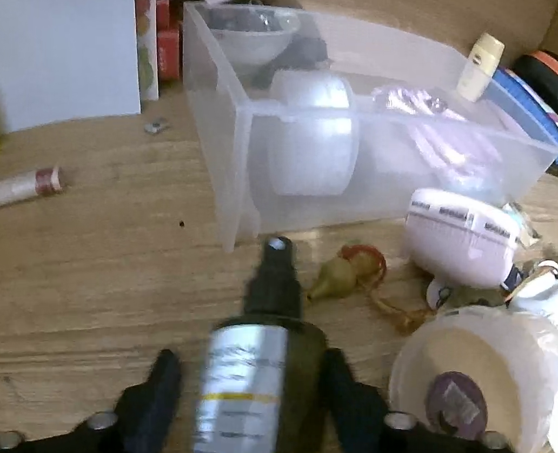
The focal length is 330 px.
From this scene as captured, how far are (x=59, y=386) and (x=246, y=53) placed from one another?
0.822 ft

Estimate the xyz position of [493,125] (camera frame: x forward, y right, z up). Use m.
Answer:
(0.248, 0.194, 0.098)

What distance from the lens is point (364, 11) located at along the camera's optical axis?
1.048ft

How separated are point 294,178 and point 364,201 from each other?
5.2cm

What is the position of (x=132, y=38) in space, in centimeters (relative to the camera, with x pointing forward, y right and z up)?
(17.9, -9.1, 12.7)

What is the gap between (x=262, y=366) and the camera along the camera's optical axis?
0.301ft

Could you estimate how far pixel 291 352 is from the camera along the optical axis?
0.097 meters

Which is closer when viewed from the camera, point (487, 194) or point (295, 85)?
point (295, 85)

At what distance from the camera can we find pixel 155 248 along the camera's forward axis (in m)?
0.152

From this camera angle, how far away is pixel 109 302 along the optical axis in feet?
0.426

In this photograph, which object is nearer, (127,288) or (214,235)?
(127,288)

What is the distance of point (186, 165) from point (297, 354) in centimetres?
13.7

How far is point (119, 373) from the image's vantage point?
4.39 inches

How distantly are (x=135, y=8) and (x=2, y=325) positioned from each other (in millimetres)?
213

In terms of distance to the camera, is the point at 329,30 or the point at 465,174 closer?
the point at 465,174

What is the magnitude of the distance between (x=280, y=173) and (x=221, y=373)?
0.076m

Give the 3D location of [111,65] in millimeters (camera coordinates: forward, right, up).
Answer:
(189, -110, 115)

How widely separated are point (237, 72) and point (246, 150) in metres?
0.171

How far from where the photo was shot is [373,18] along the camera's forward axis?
12.89 inches

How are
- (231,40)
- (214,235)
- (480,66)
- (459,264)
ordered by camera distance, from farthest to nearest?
(480,66) > (231,40) > (214,235) > (459,264)

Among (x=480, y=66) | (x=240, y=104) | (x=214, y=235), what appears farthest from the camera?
(x=480, y=66)

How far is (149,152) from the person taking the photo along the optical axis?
19.7cm

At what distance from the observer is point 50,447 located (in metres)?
0.053
